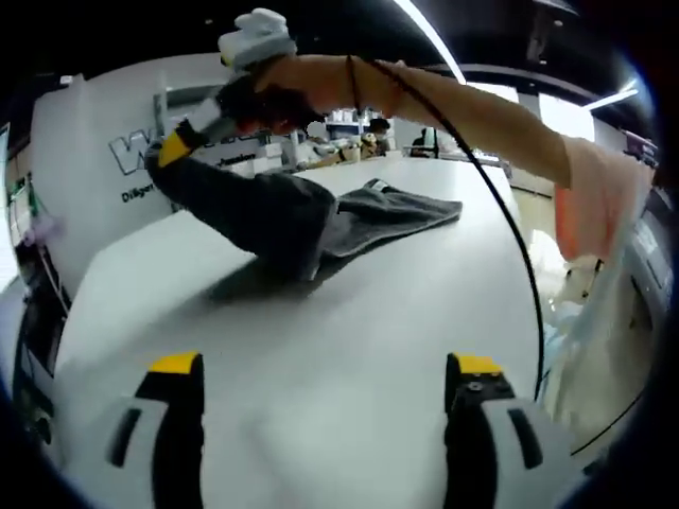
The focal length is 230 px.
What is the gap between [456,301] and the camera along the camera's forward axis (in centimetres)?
21.9

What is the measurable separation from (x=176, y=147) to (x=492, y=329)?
339 mm

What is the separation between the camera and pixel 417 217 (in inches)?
15.99

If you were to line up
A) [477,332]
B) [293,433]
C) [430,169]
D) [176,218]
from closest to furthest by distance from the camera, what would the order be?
[293,433] → [477,332] → [176,218] → [430,169]

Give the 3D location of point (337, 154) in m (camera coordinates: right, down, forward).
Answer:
(0.032, -0.727, 1.499)

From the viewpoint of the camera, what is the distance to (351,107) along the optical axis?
17.5 centimetres

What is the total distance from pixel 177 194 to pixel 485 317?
0.37 meters

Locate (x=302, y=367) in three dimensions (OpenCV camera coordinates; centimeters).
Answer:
(-2.6, 9.6, 17.3)

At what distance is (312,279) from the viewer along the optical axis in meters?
0.27

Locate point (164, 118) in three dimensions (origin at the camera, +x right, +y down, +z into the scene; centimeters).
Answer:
(-152.2, -123.7, 128.8)

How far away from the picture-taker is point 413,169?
3.705 feet

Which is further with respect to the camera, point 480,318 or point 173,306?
point 173,306

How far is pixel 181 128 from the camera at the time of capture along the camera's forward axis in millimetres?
136

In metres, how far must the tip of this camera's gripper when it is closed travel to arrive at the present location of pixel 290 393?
0.07

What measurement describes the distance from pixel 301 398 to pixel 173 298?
0.841 ft

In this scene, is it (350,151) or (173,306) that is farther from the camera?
(350,151)

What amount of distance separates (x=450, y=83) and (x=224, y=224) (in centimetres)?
28.7

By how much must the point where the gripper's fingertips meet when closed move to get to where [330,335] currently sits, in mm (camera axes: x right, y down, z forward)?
(0, 26, 79)

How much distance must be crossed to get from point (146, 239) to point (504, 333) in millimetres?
916

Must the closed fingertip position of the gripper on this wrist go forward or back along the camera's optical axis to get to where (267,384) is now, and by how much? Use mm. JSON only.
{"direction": "forward", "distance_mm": 34}

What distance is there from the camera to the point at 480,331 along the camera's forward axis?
176 mm

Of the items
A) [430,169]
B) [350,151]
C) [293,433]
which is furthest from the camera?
[350,151]

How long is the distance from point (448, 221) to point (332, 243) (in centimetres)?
26.0

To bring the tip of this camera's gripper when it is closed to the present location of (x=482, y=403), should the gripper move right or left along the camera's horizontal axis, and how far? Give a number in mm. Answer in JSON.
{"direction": "right", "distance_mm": 55}

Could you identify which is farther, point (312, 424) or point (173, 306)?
point (173, 306)

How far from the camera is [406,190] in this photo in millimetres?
669

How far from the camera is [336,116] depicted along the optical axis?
2.96 meters
